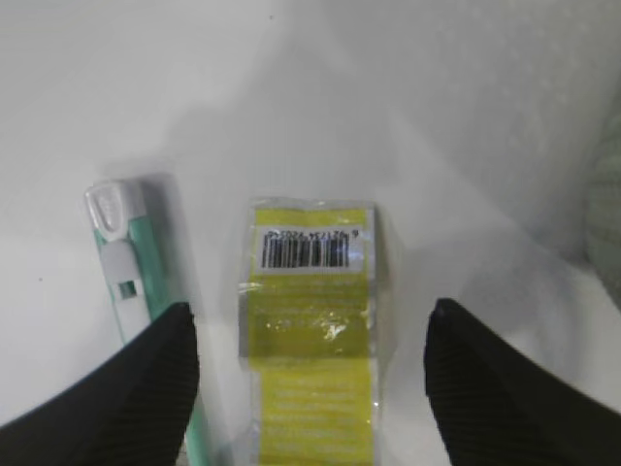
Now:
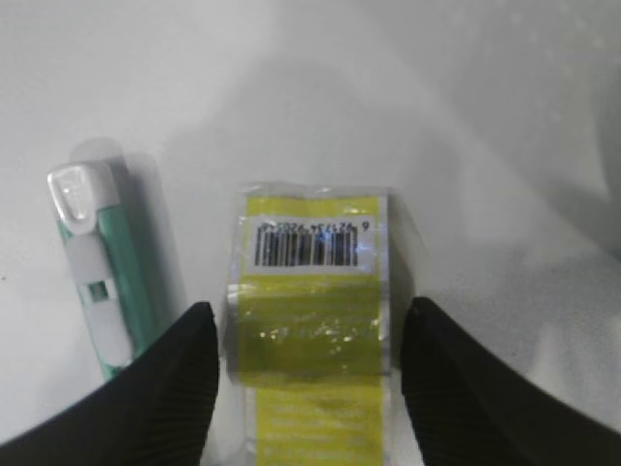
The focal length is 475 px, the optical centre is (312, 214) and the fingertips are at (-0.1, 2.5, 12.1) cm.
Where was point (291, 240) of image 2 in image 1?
[293, 245]
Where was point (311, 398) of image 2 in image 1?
[309, 382]
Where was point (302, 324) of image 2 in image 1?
[302, 316]
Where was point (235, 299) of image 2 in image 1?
[245, 295]
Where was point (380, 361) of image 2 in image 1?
[368, 347]
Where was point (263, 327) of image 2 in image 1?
[269, 319]
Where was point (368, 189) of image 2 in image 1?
[357, 203]
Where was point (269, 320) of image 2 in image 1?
[274, 313]
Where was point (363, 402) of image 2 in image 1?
[354, 384]
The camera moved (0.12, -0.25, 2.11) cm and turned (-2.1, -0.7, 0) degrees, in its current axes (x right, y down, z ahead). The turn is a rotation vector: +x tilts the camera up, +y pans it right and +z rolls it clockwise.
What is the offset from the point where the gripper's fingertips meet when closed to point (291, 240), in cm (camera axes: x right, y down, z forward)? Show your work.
In image 1: (293, 245)
Lens distortion: small
With the camera's turn undone = (293, 245) rotated by (2.1, 0.7, 0) degrees = (299, 228)
Parallax in y = 228 - 240 = -12 px
Pixels from centre = 228 - 214 = 14 px
Depth = (focal length * move down - pixels from centre * move ahead) / parallax = (475 * (-0.25) - 14 * 2.11) / (-12) = (-118.75 - 29.54) / (-12) = -148.29 / (-12) = 12.4 cm
Right of the camera = (x - centre x) * depth / focal length = (291 - 312) * 12.4 / 475 = -0.5 cm
Down from the camera = (y - centre y) * depth / focal length = (240 - 214) * 12.4 / 475 = 0.7 cm
From the fingertips = (right, down, depth) - fingertips = (-0.5, 0.7, 12.4) - (-0.1, 2.5, 12.1) = (-0.4, -1.8, 0.3) cm
Between the fingers? maybe
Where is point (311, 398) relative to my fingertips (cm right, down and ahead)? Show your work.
In image 1: (309, 382)
Lens distortion: small
With the camera's turn undone = (309, 382) rotated by (2.1, 0.7, 0) degrees = (315, 363)
Parallax in y = 363 - 398 = -35 px
Pixels from centre = 363 - 214 = 149 px
Depth = (focal length * move down - pixels from centre * move ahead) / parallax = (475 * (-0.25) - 149 * 2.11) / (-35) = (-118.75 - 314.39) / (-35) = -433.14 / (-35) = 12.4 cm
Right of the camera = (x - centre x) * depth / focal length = (311 - 312) * 12.4 / 475 = 0.0 cm
Down from the camera = (y - centre y) * depth / focal length = (398 - 214) * 12.4 / 475 = 4.8 cm
From the fingertips = (right, down, depth) - fingertips = (0.0, 4.8, 12.4) - (-0.1, 2.5, 12.1) = (0.1, 2.3, 0.3) cm
Between the fingers? no
